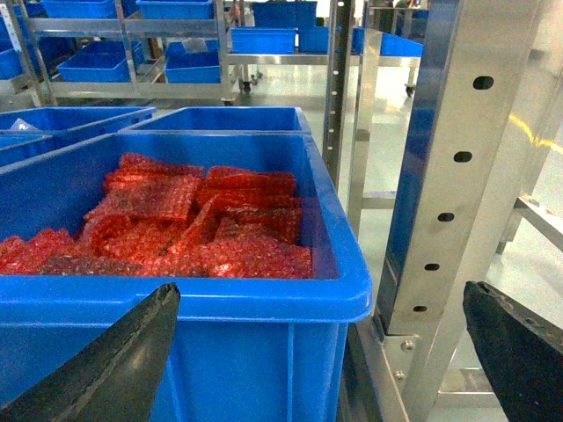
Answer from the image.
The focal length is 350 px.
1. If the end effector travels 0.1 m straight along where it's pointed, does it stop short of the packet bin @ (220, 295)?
No.
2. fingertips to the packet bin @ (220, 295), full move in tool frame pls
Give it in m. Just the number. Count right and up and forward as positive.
-0.042, -0.048, 0.053
